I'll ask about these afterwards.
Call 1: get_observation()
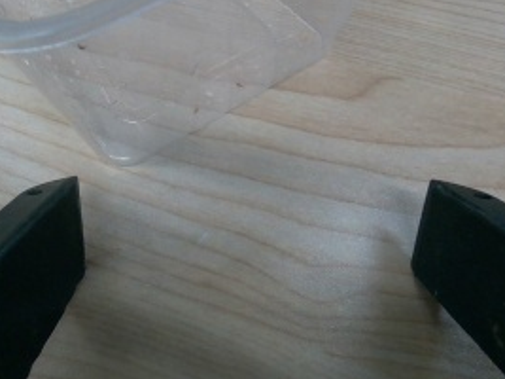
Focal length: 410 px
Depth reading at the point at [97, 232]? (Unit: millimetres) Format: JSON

{"estimate_mm": 104}

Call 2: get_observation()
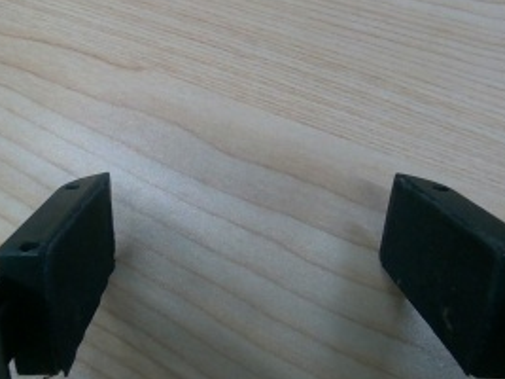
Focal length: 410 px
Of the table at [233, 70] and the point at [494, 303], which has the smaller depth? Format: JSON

{"estimate": "point at [494, 303]"}

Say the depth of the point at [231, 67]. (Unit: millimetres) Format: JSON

{"estimate_mm": 140}

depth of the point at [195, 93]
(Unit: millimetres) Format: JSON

{"estimate_mm": 133}

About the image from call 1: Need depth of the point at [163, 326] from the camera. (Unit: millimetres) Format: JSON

{"estimate_mm": 96}

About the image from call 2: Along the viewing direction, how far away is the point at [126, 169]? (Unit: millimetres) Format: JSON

{"estimate_mm": 118}

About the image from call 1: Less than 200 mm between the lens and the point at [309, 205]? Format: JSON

{"estimate": true}

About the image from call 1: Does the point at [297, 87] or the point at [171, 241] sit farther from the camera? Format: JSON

{"estimate": "point at [297, 87]"}

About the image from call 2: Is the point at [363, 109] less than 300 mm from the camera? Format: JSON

{"estimate": true}

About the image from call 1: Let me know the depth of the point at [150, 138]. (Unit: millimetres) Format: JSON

{"estimate_mm": 118}

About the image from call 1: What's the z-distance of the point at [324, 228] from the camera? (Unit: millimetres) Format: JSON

{"estimate_mm": 111}

